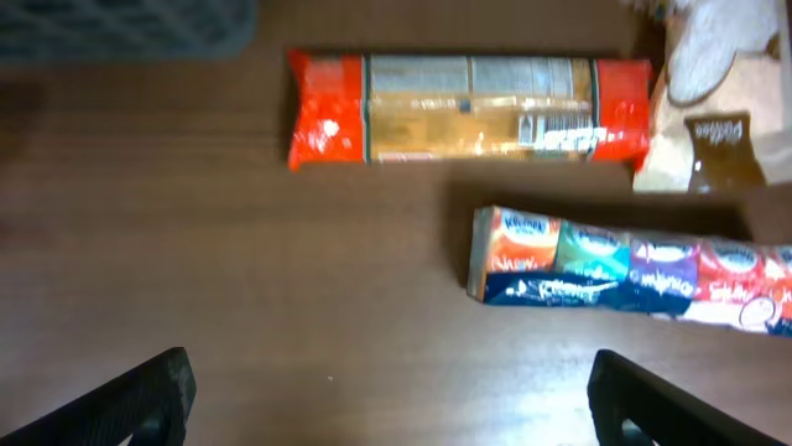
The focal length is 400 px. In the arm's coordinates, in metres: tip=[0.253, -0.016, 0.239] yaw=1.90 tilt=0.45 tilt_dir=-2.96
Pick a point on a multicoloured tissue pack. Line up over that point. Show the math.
Multicoloured tissue pack: at (548, 262)
Where the gripper would land: (372, 268)
Offset right in the picture ≈ 0.124 m
Offset up in the picture ≈ 0.010 m
Picture right, in the arm's axes = (cos(yaw), sin(yaw)) = (cos(1.90), sin(1.90)) = (-0.323, 0.946)
Picture up, in the arm's axes = (-sin(yaw), cos(yaw)) = (-0.946, -0.323)
Move = offset right · picture right + offset up · picture up = 0.124 · (-0.323, 0.946) + 0.010 · (-0.946, -0.323) = (-0.050, 0.114) m
Target = tip + move = (0.253, -0.016) + (-0.050, 0.114) = (0.203, 0.098) m
Length of the move = √((-0.050)² + 0.114²) = 0.124 m
Already lined up (within 0.02 m)? 0.124 ≥ 0.02, so no
